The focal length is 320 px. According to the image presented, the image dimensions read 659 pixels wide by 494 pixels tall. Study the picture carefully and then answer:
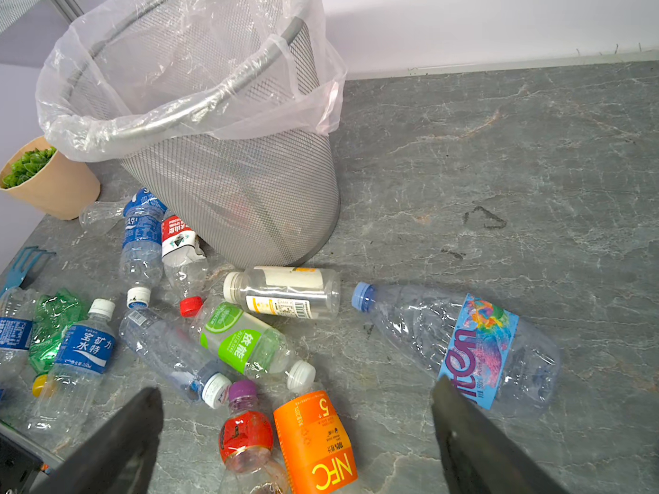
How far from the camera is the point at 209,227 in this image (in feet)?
1.158

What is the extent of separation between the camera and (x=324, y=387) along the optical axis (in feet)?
1.253

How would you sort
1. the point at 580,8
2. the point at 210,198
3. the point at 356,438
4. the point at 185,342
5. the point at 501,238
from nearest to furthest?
the point at 210,198
the point at 356,438
the point at 185,342
the point at 501,238
the point at 580,8

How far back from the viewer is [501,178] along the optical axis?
464 mm

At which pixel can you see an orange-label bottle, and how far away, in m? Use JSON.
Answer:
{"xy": [312, 445], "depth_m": 0.310}

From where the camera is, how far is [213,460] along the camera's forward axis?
14.51 inches

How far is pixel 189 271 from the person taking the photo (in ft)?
1.442

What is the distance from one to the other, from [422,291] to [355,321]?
0.094 m

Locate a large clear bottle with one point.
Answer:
(473,343)

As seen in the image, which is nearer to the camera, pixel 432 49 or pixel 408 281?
pixel 408 281

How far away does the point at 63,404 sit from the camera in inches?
15.22

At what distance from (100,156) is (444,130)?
48.1 cm

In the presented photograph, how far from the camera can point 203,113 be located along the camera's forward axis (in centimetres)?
21.5

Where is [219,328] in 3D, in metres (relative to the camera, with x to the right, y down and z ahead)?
(-0.133, 0.091, 0.378)

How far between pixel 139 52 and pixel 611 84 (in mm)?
663

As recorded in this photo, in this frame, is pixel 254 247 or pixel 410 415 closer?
pixel 410 415

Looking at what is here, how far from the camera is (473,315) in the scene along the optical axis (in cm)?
33.8

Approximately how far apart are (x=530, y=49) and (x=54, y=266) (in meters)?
0.951

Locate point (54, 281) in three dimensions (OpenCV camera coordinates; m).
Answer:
(-0.517, 0.061, 0.553)
